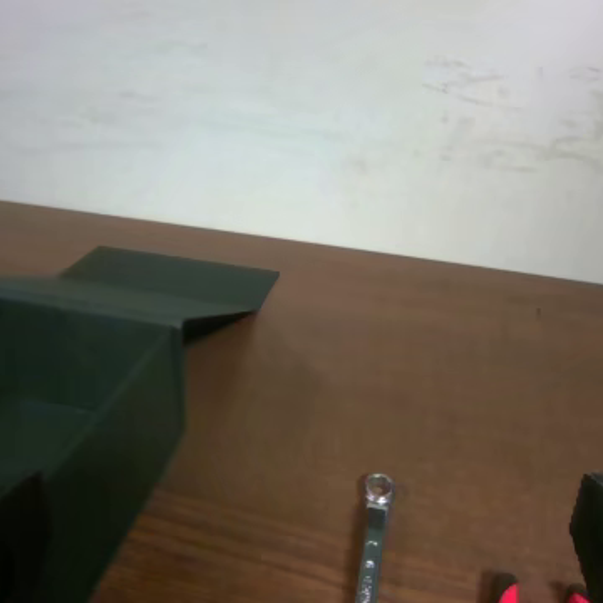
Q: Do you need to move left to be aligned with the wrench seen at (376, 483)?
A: No
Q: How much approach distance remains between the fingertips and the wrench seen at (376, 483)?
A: The axial distance from the jaws to the wrench seen at (376, 483) is 17.7 cm.
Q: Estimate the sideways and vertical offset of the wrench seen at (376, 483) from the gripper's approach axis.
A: Aligning the claw with the wrench seen at (376, 483) in gripper coordinates takes 3.8 cm right and 16.3 cm down.
